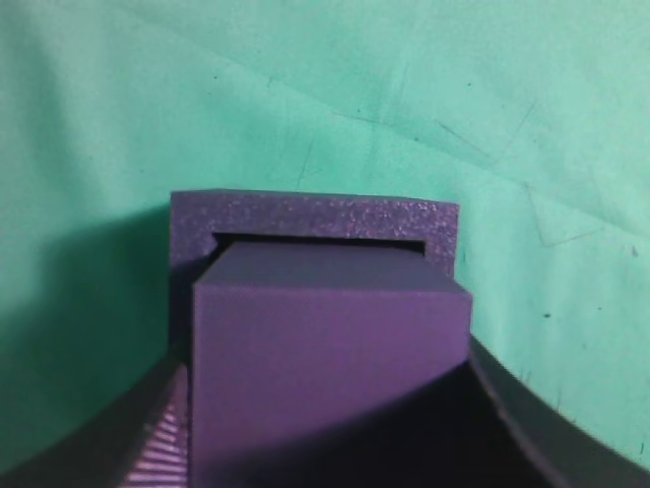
line length the surface at (327, 162) to the surface at (520, 227) (cm): 10.0
farther of the surface at (190, 37) and the surface at (415, 447): surface at (190, 37)
the surface at (327, 162) distance to camera (cm): 23.1
distance camera to the surface at (520, 227) (cm): 24.5
foreground pick, the surface at (438, 345) vs the surface at (588, 324): surface at (438, 345)
